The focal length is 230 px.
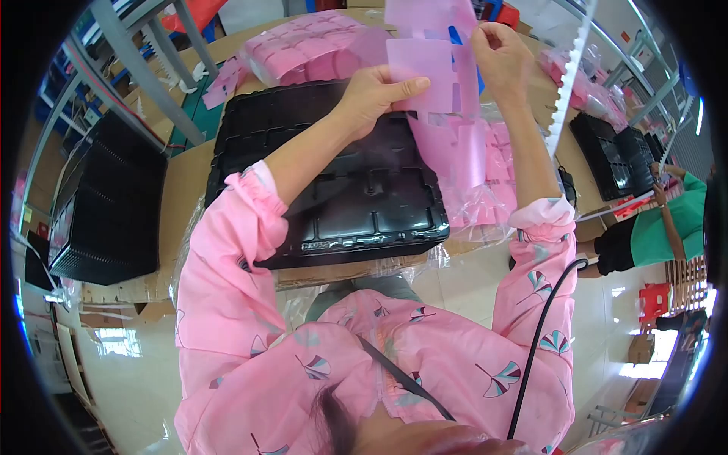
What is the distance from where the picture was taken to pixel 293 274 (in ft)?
1.358

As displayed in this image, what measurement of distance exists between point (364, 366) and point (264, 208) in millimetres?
197

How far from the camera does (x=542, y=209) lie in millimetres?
198

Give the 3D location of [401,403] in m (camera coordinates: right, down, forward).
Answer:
(0.030, 0.155, 0.163)

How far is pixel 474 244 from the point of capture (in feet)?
1.493

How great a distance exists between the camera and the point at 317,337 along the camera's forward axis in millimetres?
252

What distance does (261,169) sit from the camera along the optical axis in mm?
212

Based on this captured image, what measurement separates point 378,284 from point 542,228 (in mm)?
451

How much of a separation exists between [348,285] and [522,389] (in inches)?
20.72

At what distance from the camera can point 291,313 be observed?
1.096 meters

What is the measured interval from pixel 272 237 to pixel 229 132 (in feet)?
0.871

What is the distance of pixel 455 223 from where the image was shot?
362 millimetres

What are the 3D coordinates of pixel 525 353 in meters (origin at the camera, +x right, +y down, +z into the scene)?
(0.153, 0.120, 0.162)

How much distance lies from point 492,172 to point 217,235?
511mm

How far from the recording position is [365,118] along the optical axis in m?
0.223

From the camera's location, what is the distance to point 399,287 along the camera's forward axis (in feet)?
1.988

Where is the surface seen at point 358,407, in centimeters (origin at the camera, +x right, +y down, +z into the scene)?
(-0.7, 15.4, 15.8)
